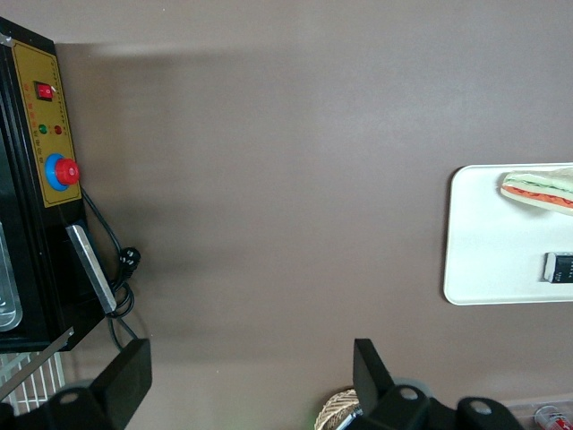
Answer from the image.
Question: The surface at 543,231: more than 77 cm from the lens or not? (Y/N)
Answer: N

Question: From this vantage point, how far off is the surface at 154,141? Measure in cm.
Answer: 57.5 cm

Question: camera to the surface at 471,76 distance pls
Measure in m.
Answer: 0.559 m

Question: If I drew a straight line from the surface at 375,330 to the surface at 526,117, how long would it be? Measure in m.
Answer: 0.450 m

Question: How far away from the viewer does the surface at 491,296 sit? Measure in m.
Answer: 0.638 m

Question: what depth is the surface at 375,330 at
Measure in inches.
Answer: 25.7 in

